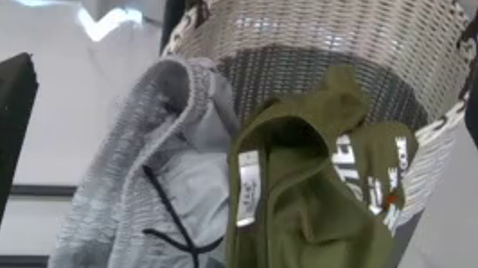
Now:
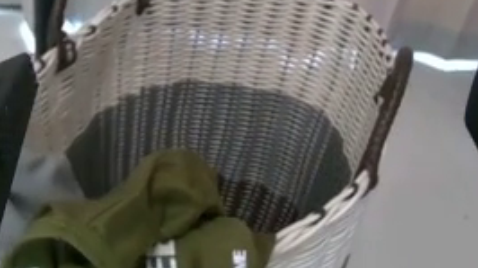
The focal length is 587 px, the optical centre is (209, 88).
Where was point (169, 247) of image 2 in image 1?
[345, 138]
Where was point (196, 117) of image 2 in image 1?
[279, 78]
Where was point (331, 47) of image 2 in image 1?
[398, 12]
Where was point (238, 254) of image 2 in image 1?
[399, 140]
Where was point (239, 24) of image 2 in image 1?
out of view
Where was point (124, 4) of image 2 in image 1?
out of view
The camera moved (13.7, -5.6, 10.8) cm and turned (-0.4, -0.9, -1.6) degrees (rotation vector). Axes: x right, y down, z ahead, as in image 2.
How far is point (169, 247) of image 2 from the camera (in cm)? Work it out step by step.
Same point in image 1: (345, 138)
Lens distortion: small
Without the rotation = (345, 138) rotated by (0.4, 0.9, 1.6) degrees = (353, 138)
Shift in x = 353 - 169 = 184 px
Pixels from centre = 353 - 209 = 144 px
Depth = (focal length · move right - pixels from centre · move ahead) / shift = (587 · 13.7 - 144 · 10.8) / 184 = (8041.9 - 1555.2) / 184 = 6486.7 / 184 = 35.3 cm
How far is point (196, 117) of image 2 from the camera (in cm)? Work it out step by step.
Same point in image 1: (279, 78)
Lens distortion: small
Without the rotation = (279, 78) rotated by (0.4, 0.9, 1.6) degrees = (289, 76)
Shift in x = 289 - 196 = 93 px
Pixels from centre = 289 - 209 = 80 px
Depth = (focal length · move right - pixels from centre · move ahead) / shift = (587 · 13.7 - 80 · 10.8) / 93 = (8041.9 - 864) / 93 = 7177.9 / 93 = 77.2 cm
